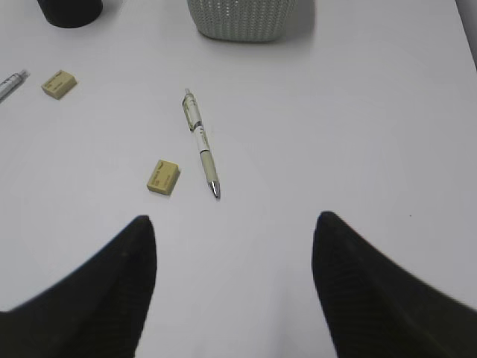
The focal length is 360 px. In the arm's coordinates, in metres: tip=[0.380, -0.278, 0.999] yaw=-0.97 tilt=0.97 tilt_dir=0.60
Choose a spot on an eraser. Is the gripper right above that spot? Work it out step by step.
Eraser: at (62, 82)
Where the gripper would land: (233, 331)
Error right in the picture ≈ -0.194 m
Error up in the picture ≈ 0.267 m
Picture right, in the arm's axes = (cos(yaw), sin(yaw)) = (cos(-0.97), sin(-0.97)) = (0.565, -0.825)
Picture up, in the arm's axes = (-sin(yaw), cos(yaw)) = (0.825, 0.565)
Move = error right × picture right + error up × picture up = -0.194 × (0.565, -0.825) + 0.267 × (0.825, 0.565) = (0.111, 0.311) m
Target = tip + move = (0.380, -0.278) + (0.111, 0.311) = (0.491, 0.033) m
Length of the move = √(0.111² + 0.311²) = 0.330 m
Lined up (within 0.02 m)? 0.330 ≥ 0.02, so no
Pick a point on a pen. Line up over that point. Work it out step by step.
Pen: at (191, 110)
Where the gripper would land: (233, 331)
Error right in the picture ≈ -0.045 m
Error up in the picture ≈ 0.231 m
Picture right, in the arm's axes = (cos(yaw), sin(yaw)) = (cos(-0.97), sin(-0.97)) = (0.565, -0.825)
Picture up, in the arm's axes = (-sin(yaw), cos(yaw)) = (0.825, 0.565)
Move = error right × picture right + error up × picture up = -0.045 × (0.565, -0.825) + 0.231 × (0.825, 0.565) = (0.165, 0.168) m
Target = tip + move = (0.380, -0.278) + (0.165, 0.168) = (0.545, -0.110) m
Length of the move = √(0.165² + 0.168²) = 0.235 m
Lined up already (within 0.02 m)? 0.235 ≥ 0.02, so no
